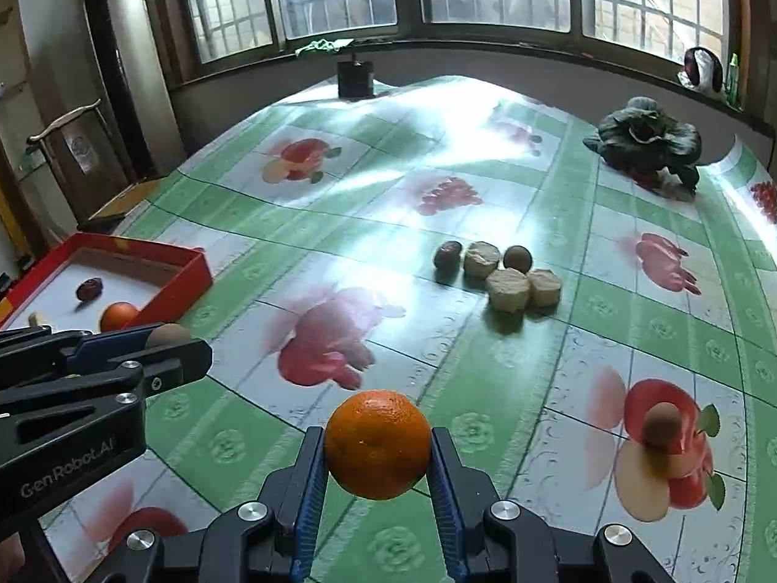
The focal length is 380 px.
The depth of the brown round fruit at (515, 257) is 24.2 cm.
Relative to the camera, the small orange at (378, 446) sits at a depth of 10.3 cm.
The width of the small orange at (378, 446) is 3.1 cm.
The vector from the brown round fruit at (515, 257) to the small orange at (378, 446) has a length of 19.1 cm.
